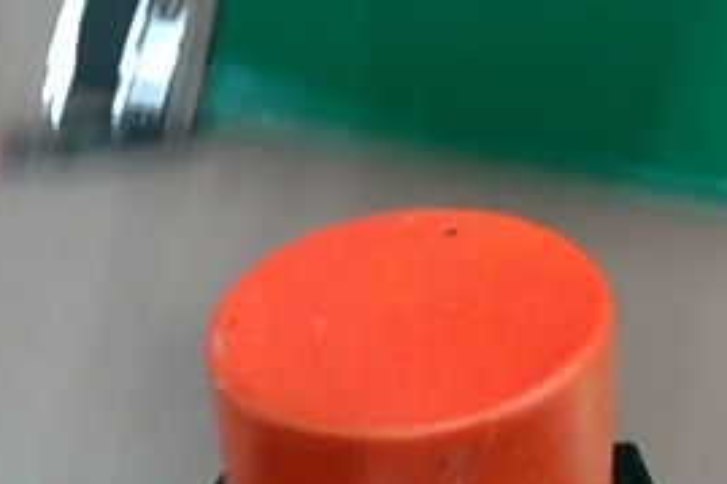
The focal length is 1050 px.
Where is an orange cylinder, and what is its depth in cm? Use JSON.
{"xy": [412, 363], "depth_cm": 11.6}
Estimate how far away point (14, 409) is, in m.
0.272
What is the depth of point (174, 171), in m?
0.270
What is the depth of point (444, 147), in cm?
21.6
